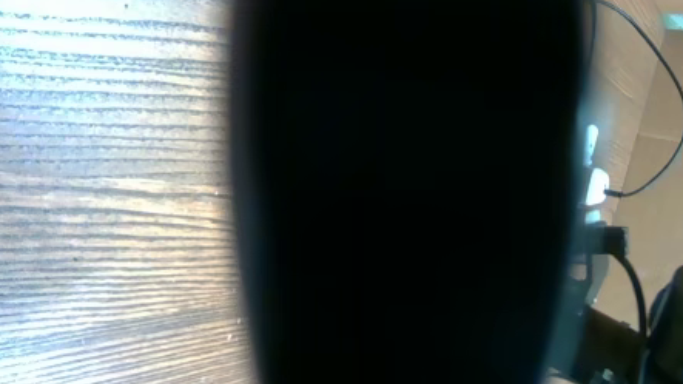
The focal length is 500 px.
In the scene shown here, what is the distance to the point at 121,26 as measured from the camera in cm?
22.4

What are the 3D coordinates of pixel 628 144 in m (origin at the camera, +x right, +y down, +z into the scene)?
(0.554, -0.092, 0.915)

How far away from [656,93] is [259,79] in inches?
38.30

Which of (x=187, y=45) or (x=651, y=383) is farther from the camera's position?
(x=651, y=383)

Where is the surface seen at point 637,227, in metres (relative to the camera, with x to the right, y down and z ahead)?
(0.594, 0.072, 0.955)

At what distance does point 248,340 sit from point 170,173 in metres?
0.128

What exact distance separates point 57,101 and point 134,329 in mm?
121

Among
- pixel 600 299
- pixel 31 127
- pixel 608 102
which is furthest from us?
pixel 600 299

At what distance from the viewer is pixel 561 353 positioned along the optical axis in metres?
0.357

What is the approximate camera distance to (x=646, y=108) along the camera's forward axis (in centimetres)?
95.6

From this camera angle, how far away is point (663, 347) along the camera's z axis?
30.9 centimetres

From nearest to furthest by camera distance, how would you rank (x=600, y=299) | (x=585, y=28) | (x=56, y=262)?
(x=56, y=262) → (x=585, y=28) → (x=600, y=299)

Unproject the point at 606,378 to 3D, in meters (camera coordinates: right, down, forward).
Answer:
(0.189, 0.133, 0.344)

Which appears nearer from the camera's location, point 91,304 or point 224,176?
point 91,304

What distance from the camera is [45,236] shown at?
0.743ft

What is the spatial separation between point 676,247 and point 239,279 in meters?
0.920

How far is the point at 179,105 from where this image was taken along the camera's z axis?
0.828ft

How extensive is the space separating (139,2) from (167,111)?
0.051m

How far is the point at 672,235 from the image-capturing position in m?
0.909

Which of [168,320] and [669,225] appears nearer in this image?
[168,320]

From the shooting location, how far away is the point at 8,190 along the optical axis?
0.212 metres

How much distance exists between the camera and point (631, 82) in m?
0.828

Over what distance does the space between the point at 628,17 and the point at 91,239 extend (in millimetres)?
796
